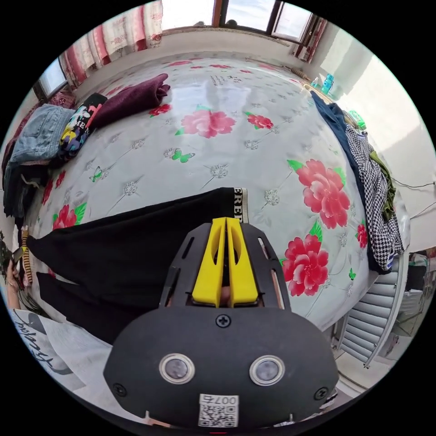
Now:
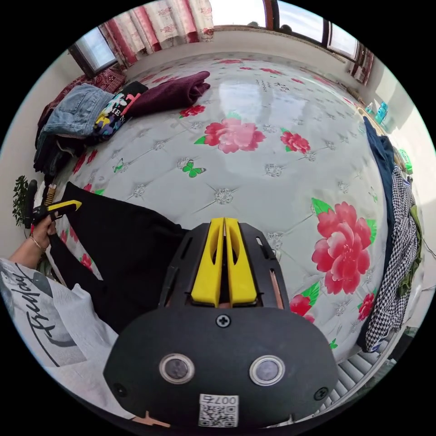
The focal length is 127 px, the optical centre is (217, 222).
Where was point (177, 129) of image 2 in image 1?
[152, 127]
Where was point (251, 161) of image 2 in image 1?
[231, 140]
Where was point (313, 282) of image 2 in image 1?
[313, 222]
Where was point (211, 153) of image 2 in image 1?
[195, 140]
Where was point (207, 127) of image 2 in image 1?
[182, 120]
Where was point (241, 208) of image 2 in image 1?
[238, 177]
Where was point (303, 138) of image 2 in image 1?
[265, 117]
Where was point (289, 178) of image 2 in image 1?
[266, 148]
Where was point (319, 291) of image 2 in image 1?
[321, 228]
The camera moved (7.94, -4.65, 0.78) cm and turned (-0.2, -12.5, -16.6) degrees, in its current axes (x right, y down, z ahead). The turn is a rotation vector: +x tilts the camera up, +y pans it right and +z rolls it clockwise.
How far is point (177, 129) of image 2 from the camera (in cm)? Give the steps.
Same point in image 1: (152, 127)
Lens distortion: too large to triangulate
Estimated depth ~ 31.2 cm
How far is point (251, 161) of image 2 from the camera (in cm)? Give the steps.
Same point in image 1: (231, 140)
Lens distortion: too large to triangulate
Estimated depth ~ 26.1 cm
